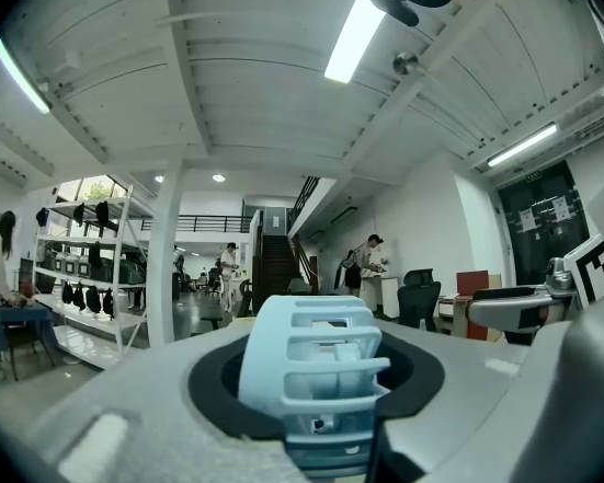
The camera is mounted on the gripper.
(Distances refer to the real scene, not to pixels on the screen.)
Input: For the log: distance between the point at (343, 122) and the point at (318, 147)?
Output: I get 0.55 m.
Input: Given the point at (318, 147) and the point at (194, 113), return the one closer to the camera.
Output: The point at (194, 113) is nearer.
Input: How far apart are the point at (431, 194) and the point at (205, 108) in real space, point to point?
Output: It's about 3.32 m.
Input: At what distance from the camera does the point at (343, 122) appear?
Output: 1.67 m, roughly.
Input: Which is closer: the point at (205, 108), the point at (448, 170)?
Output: Going with the point at (205, 108).
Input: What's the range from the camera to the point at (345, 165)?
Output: Roughly 2.35 m.
